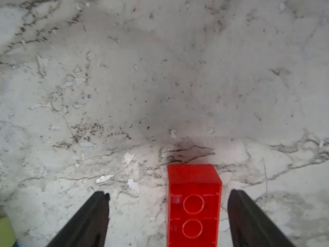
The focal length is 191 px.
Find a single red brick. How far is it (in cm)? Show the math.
Location: (193, 209)
Endpoints: (167, 210), (220, 210)
Size in the image = 220 − 167 = 53 px
True size ≈ 3.2 cm
Depth = focal length × true size ÷ size in the image = 191 × 3.2 ÷ 53 = 11.5 cm
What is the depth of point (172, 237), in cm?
12.0
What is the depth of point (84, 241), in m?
0.08
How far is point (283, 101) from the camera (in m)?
0.13
